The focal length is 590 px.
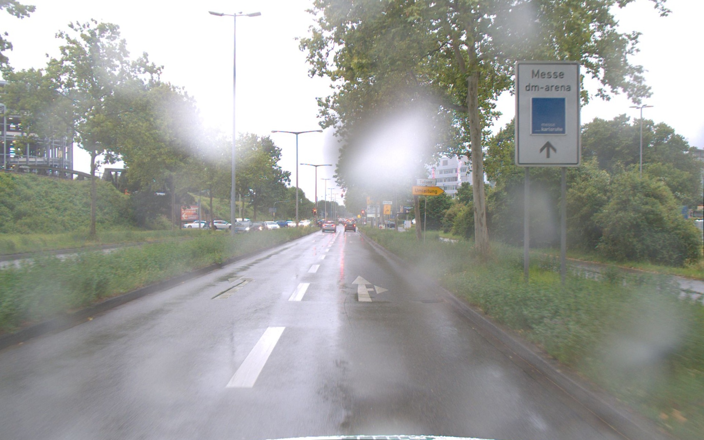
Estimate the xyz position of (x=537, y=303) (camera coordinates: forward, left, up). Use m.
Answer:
(7.44, -2.26, -1.04)

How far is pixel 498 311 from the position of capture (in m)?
8.48

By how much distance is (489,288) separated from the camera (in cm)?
908

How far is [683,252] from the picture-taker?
69.2 feet

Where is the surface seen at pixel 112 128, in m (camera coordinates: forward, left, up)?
(29.75, 12.34, 4.23)

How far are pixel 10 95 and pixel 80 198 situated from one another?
118ft

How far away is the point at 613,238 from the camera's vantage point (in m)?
21.9

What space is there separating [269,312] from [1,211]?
47022mm

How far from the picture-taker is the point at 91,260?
1147cm

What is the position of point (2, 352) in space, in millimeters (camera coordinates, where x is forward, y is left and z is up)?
(6667, 4005, -1456)

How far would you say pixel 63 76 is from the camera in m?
33.5

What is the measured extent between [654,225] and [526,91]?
14.1 m

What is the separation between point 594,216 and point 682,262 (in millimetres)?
3398

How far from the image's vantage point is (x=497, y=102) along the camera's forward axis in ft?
33.5

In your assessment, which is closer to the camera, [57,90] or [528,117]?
[528,117]

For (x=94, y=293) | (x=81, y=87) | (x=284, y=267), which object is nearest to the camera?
(x=94, y=293)

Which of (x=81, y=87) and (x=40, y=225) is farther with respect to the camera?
(x=40, y=225)

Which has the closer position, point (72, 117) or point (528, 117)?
point (528, 117)

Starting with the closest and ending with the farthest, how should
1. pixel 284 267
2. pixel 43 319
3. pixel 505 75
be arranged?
pixel 43 319 → pixel 505 75 → pixel 284 267

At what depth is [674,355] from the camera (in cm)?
515

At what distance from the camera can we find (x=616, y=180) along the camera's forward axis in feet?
84.6

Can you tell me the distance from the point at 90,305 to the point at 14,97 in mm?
23699

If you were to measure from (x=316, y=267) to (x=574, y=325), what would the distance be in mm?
13468
